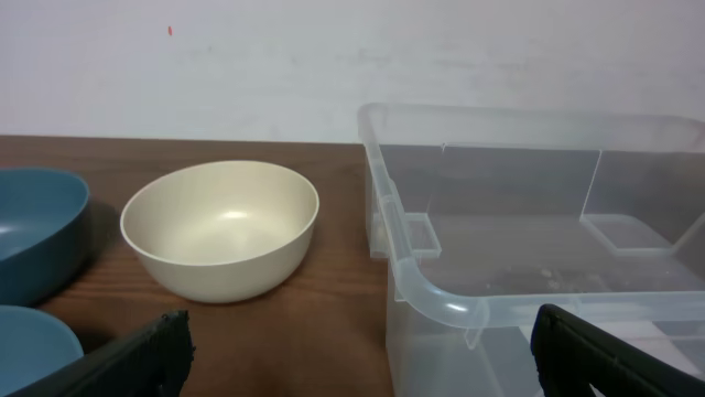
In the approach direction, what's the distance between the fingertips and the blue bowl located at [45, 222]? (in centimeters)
23.9 cm more.
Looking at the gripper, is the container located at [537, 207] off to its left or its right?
Going by the photo, right.
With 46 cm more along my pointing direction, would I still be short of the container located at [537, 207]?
no
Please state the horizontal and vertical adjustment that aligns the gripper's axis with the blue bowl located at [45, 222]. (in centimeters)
Go 31.2 cm left and 10.6 cm down.
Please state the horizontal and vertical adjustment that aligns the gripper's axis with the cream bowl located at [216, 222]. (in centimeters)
Shift 14.4 cm left and 11.3 cm down.
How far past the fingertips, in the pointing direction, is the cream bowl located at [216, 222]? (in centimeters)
Estimated 25.3 cm.
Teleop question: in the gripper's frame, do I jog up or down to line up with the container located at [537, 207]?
It's down.
